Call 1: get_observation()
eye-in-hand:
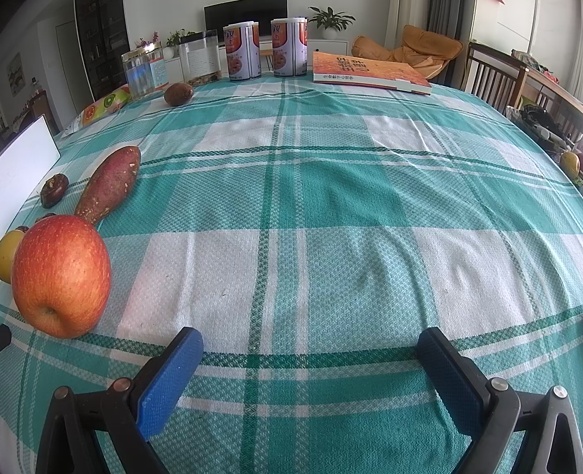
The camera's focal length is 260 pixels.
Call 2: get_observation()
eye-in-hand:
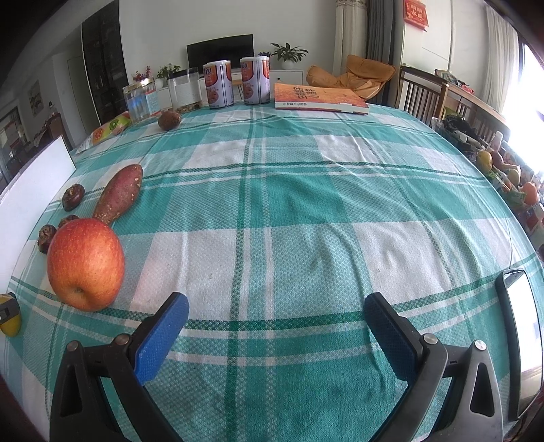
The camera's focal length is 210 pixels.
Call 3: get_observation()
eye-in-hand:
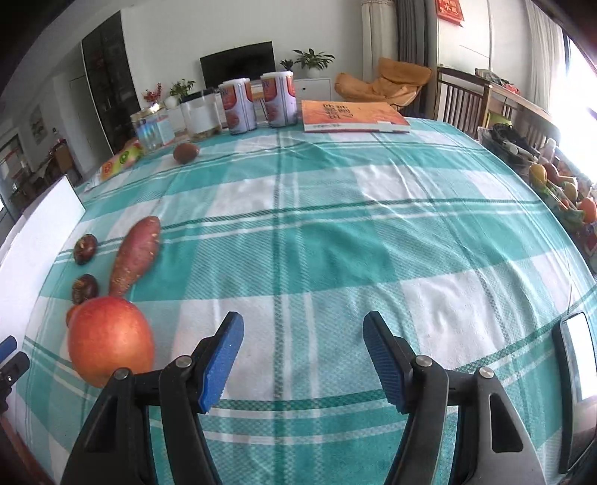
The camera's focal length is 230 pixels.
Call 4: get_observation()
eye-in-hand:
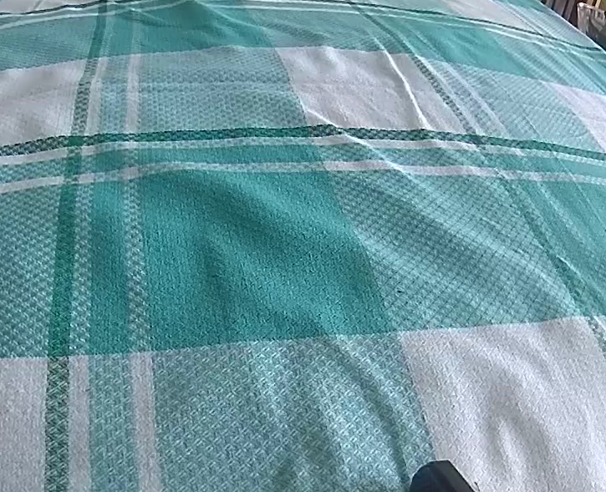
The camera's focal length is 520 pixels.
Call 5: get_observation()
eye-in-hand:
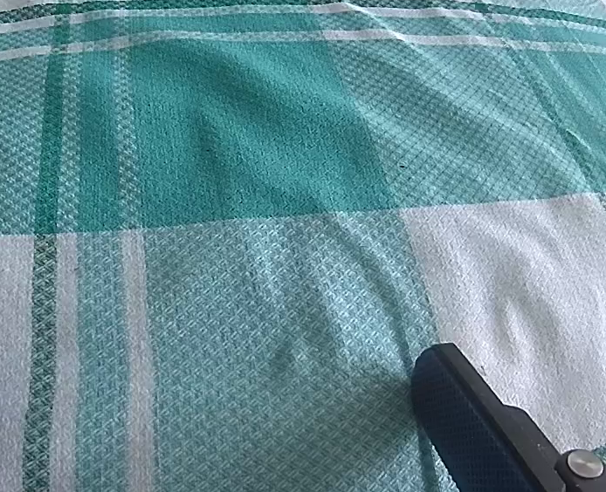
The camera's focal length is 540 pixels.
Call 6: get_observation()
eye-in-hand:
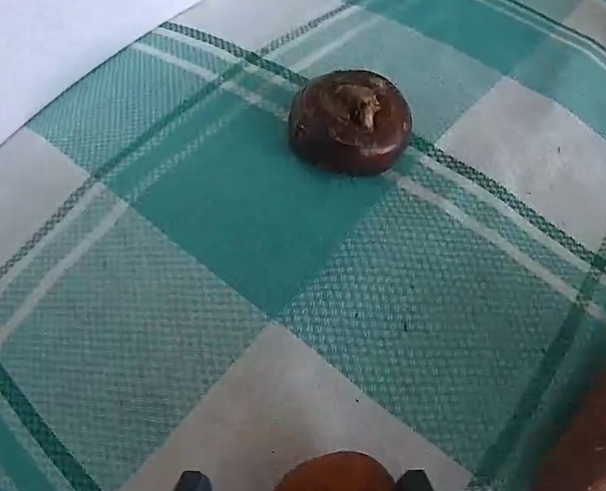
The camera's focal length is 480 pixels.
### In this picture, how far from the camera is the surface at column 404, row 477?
about 100 mm

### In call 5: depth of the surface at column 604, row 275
about 144 mm

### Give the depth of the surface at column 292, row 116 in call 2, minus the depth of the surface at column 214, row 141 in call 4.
152 mm

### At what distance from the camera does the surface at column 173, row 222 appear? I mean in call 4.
about 157 mm

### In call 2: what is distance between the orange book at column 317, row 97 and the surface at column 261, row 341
about 456 mm

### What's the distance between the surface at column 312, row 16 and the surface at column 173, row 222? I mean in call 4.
about 202 mm

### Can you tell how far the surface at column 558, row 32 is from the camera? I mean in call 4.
about 407 mm

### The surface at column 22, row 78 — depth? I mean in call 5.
about 145 mm

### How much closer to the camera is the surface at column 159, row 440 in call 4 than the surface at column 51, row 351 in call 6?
37 mm

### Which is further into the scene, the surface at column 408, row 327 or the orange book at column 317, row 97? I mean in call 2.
the orange book at column 317, row 97

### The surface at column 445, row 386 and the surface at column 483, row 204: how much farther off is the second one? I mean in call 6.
about 37 mm

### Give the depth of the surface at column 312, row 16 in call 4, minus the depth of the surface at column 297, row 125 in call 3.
-108 mm

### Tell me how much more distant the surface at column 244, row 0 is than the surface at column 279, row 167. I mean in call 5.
about 38 mm

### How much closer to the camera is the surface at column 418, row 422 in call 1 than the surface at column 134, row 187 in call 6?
105 mm

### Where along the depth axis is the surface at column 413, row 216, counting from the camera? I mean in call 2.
about 170 mm

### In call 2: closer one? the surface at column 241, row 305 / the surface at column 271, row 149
the surface at column 241, row 305

